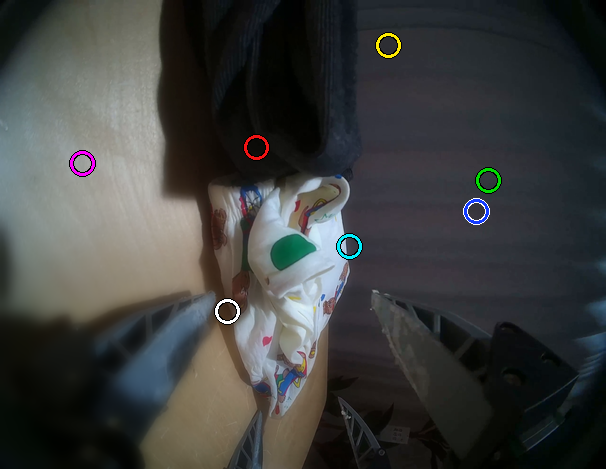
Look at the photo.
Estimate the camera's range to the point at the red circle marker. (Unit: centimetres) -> 9.1 cm
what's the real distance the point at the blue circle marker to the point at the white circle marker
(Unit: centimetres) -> 96.0 cm
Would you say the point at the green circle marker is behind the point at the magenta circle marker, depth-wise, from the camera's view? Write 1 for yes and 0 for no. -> 1
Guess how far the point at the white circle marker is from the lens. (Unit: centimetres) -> 16.4 cm
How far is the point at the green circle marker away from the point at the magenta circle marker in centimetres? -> 104.5 cm
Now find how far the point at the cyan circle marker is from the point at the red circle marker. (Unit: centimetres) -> 91.9 cm
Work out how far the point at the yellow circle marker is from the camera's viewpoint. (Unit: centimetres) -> 73.3 cm
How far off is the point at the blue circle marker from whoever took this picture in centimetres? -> 78.8 cm
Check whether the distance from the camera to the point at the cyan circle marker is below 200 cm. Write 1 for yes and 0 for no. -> 1
